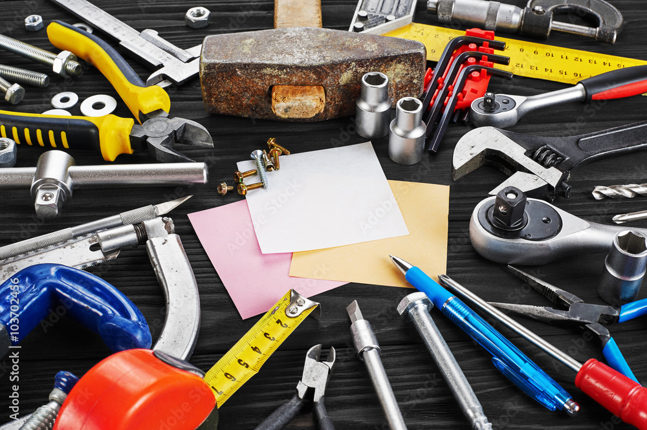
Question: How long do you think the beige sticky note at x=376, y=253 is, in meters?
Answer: 0.087 m, roughly.

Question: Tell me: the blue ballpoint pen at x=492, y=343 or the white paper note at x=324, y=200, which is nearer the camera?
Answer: That would be the blue ballpoint pen.

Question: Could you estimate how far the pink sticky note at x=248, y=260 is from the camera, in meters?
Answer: Estimated at 0.449 m.

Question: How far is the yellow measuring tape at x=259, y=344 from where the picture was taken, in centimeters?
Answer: It's roughly 40.2 cm from the lens.

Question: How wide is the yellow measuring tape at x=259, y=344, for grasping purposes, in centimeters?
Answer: It's about 1.5 cm across.

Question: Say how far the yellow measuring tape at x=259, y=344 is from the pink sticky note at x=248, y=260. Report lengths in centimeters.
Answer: roughly 6.0 cm

